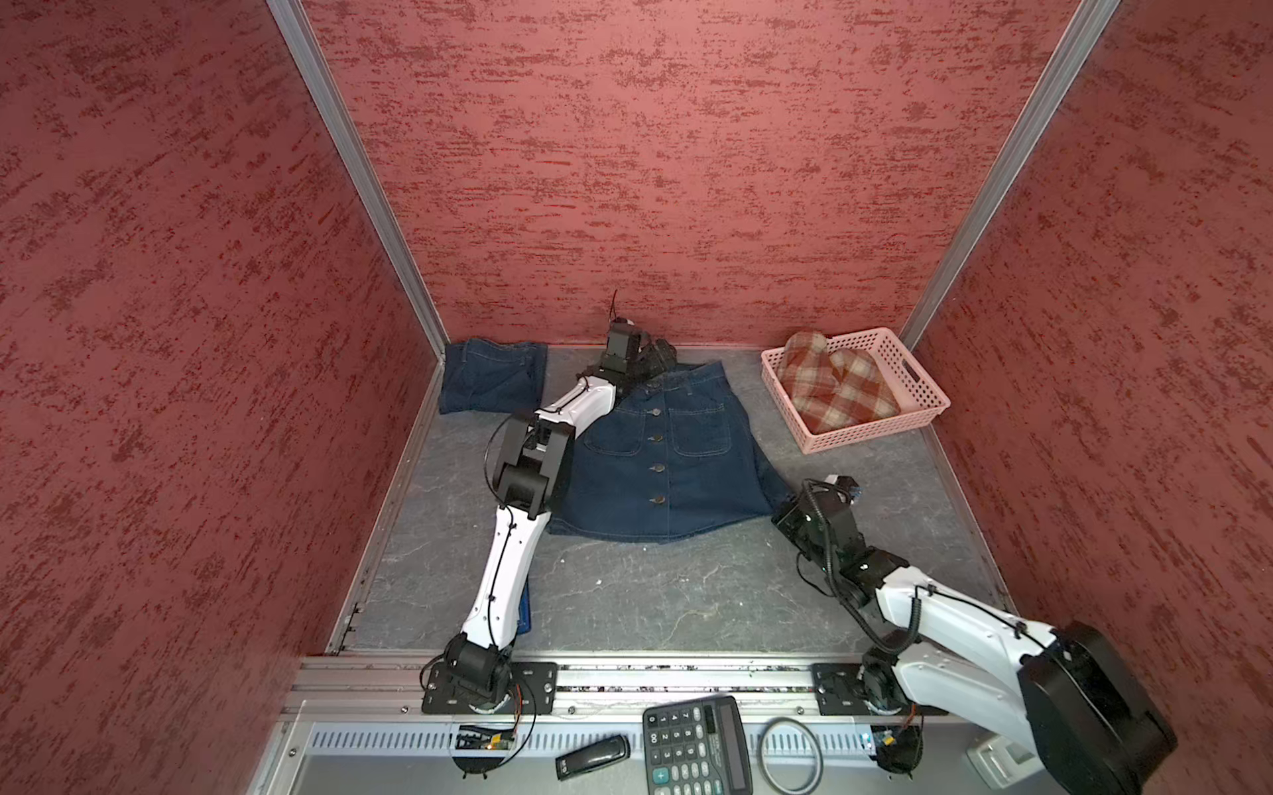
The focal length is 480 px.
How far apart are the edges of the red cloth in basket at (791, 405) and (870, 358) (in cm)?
24.9
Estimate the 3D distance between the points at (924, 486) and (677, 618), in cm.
58.8
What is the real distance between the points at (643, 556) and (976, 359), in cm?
79.7
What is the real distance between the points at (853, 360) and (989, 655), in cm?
76.5
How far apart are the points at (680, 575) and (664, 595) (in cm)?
4.7
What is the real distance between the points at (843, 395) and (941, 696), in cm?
64.9
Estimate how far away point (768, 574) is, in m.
0.878
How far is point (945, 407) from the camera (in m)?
1.037
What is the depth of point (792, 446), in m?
1.062
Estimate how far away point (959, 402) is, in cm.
105.8
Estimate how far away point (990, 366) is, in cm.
96.7
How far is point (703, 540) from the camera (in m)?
0.914
